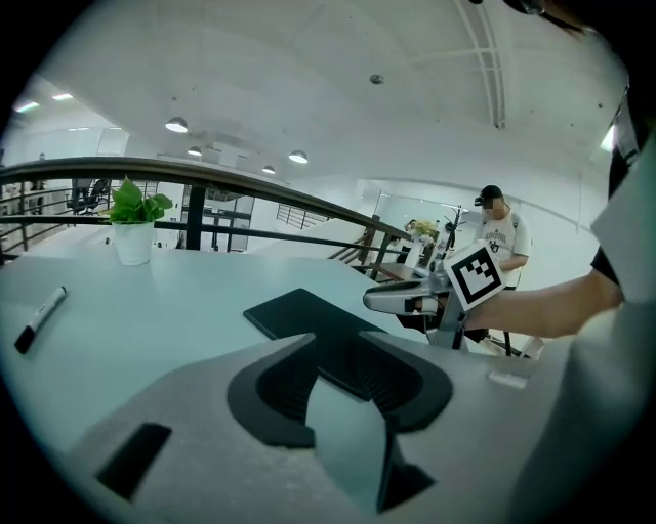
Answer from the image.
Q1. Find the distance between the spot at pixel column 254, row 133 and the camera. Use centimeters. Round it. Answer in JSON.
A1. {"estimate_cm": 398}

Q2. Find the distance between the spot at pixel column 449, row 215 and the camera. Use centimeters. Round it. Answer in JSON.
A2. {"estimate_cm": 391}

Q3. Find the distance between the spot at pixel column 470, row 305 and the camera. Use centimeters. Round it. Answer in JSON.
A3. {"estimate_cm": 14}

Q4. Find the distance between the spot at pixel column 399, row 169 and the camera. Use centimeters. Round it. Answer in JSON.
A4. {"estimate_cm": 293}

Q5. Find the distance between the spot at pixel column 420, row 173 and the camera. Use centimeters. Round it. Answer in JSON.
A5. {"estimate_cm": 261}

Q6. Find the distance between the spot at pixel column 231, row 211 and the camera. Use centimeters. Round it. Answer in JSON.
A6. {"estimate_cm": 616}

